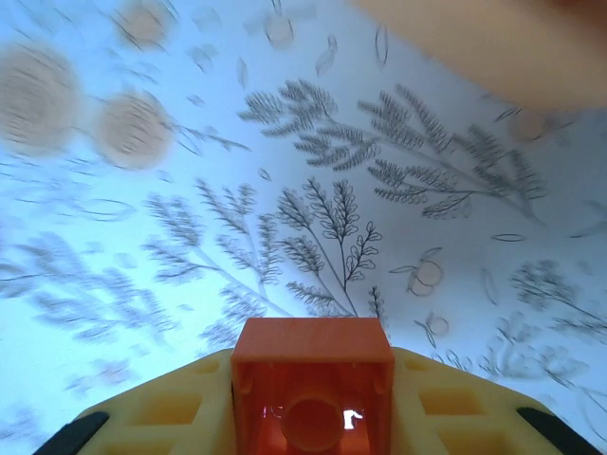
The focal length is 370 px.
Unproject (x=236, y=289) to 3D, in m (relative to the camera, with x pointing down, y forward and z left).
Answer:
(0.024, 0.140, 0.026)

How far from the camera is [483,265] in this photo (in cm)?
13.0

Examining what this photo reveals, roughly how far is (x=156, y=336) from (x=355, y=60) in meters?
0.127

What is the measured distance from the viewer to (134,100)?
133 millimetres

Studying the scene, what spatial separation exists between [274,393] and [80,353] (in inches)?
4.51

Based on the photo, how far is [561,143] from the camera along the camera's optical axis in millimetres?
122

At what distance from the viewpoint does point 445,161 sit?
0.126 metres

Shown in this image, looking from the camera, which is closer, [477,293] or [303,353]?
[303,353]

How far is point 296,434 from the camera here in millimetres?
75

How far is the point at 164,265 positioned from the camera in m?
0.142

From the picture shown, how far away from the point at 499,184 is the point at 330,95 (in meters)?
0.065

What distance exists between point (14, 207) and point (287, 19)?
0.127 metres

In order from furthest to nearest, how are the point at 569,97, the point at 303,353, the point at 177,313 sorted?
the point at 177,313
the point at 569,97
the point at 303,353

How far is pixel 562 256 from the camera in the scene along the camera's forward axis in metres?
0.127

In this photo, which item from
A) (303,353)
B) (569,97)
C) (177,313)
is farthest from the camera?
(177,313)

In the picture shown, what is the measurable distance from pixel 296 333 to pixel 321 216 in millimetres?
57

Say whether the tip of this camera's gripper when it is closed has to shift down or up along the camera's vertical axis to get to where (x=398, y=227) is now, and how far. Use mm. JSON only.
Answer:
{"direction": "up", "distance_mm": 36}

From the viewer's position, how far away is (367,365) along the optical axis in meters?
0.076

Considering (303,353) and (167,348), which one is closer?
(303,353)

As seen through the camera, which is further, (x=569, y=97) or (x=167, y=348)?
(x=167, y=348)

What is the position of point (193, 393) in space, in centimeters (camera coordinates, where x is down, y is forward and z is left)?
(3.2, 7.0, 2.1)

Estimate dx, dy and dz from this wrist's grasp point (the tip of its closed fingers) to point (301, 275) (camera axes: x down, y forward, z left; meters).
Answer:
(-0.018, 0.044, 0.003)

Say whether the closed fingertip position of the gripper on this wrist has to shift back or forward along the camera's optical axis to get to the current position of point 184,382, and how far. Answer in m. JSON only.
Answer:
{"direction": "back", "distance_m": 0.020}

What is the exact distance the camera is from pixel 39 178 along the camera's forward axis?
14.1 cm

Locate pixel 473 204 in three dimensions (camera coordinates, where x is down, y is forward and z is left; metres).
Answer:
(-0.008, 0.128, -0.058)

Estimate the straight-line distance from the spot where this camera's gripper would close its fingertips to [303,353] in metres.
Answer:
0.021
